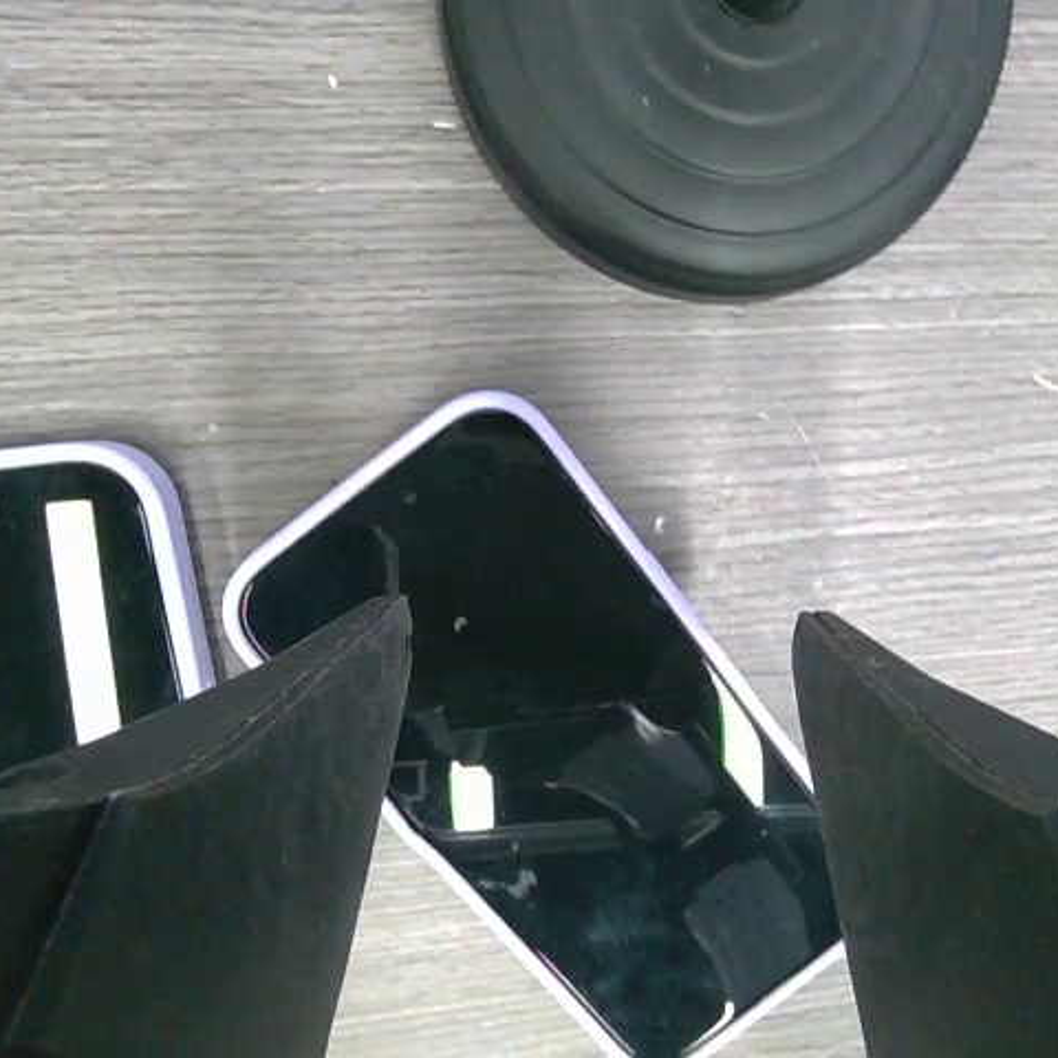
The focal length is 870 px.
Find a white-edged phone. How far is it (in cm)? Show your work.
Pixel: (598, 783)
Opposite edges: (419, 852), (704, 631)
Span in pixels = sqrt((704 - 419)^2 + (852 - 631)^2) = 361 px
Physical span ≈ 7.4 cm
Distance from the camera = focal length * physical span / span in pixels = 870 * 7.4 / 361 = 17.8 cm
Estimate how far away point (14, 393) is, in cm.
16.1
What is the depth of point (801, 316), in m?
0.183
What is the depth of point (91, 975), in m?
0.064
